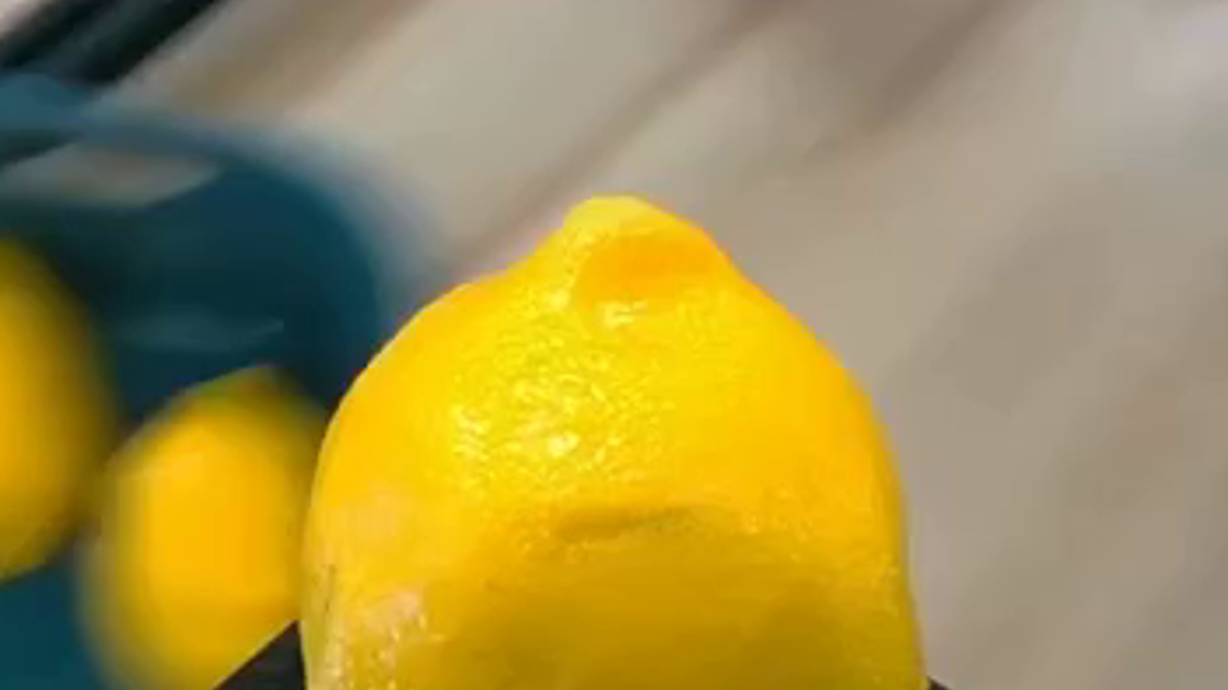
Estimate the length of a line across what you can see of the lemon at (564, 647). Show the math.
Actual span ≈ 4.0 cm
Edges: (306, 647), (918, 647)
Apparent span = 918 − 306 = 612 px
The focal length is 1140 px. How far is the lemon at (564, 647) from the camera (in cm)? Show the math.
Depth = focal length × actual span ÷ apparent span = 1140 × 4.0 ÷ 612 = 7.5 cm
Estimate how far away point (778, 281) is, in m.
0.293
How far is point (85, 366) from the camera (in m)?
0.246
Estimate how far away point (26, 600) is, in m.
0.259
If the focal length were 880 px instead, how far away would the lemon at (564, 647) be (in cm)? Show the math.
Depth = focal length × actual span ÷ apparent span = 880 × 4.0 ÷ 612 = 5.8 cm
